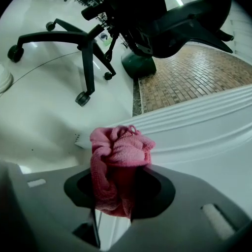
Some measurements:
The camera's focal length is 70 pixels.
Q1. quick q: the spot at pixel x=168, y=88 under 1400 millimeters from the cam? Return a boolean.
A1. true

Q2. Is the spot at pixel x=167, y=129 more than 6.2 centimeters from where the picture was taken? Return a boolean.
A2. true

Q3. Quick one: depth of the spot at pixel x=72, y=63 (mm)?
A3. ~290 millimeters

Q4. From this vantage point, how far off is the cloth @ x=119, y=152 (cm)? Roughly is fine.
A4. ~8 centimeters

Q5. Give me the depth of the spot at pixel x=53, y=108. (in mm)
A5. ~206 millimeters

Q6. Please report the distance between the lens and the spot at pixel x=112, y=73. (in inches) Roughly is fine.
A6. ~21 inches

